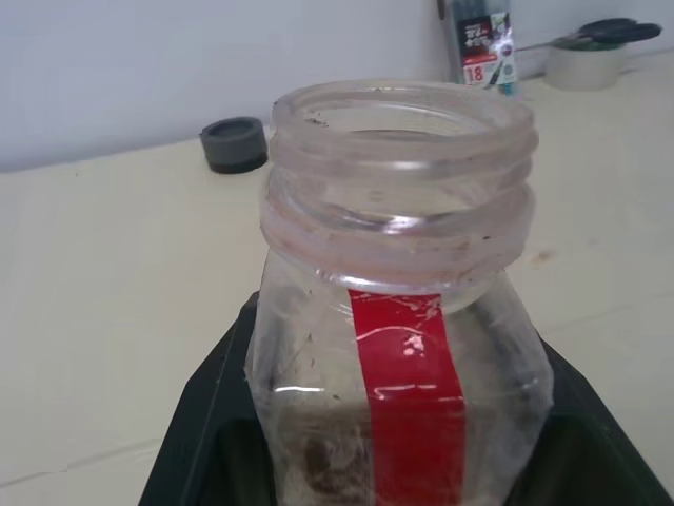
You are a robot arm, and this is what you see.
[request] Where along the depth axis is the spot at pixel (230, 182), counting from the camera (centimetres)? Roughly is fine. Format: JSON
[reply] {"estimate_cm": 42}
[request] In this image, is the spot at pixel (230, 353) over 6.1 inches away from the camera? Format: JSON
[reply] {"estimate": false}
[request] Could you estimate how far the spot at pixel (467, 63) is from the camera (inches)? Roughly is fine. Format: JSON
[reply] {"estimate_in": 19}
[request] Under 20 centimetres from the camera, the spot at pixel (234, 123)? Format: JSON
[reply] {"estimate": false}
